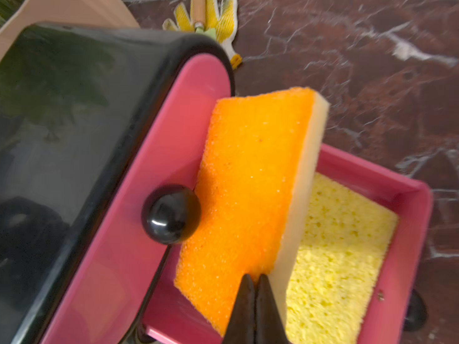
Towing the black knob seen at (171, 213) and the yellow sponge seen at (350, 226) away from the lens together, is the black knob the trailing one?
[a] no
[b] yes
b
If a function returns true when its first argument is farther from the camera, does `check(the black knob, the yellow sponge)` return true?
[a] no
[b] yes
a
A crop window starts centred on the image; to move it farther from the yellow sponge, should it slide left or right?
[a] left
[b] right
a
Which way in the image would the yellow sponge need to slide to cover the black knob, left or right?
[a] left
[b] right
a
